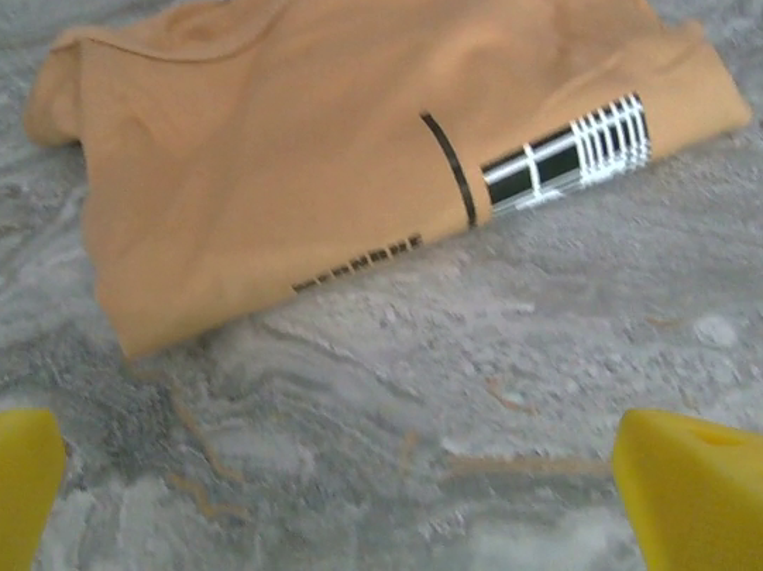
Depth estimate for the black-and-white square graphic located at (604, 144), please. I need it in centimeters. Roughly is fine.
about 17 cm
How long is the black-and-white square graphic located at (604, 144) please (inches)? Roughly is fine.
about 2 in
